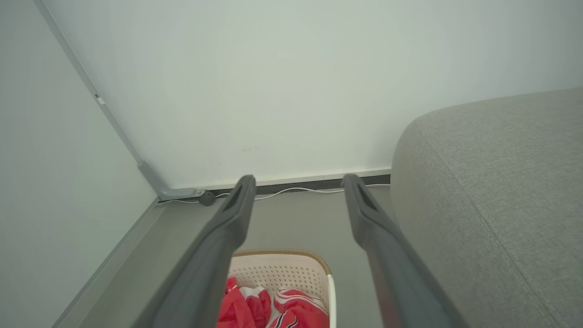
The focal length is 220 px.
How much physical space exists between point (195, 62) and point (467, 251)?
662 millimetres

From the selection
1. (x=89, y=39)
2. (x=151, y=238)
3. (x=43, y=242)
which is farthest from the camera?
(x=151, y=238)

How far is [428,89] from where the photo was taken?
55.0 cm

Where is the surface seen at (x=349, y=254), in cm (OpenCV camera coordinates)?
(14.1, 22.2, 54.4)

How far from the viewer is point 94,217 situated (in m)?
0.599

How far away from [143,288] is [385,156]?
0.771 m

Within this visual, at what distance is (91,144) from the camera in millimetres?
613

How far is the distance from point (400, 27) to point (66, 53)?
84.9 cm

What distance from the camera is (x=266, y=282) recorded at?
19.23 inches

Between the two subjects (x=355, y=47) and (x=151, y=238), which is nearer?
(x=355, y=47)

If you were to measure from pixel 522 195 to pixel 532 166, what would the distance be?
0.158 feet

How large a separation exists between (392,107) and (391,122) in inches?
1.68

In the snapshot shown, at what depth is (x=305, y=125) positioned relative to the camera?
64.7 centimetres

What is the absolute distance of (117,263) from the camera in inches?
25.52

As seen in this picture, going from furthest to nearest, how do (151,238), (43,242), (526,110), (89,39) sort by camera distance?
1. (151,238)
2. (89,39)
3. (43,242)
4. (526,110)

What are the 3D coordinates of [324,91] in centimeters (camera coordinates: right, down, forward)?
(8.6, -18.7, 58.6)

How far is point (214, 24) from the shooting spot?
52.4cm

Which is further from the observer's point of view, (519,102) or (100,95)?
(100,95)

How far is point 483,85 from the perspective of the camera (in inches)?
20.62

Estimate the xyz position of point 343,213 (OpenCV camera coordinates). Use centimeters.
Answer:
(15.1, 14.7, 64.7)

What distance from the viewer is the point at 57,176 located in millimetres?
525

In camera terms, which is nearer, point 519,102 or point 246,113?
point 519,102

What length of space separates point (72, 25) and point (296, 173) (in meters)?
0.737
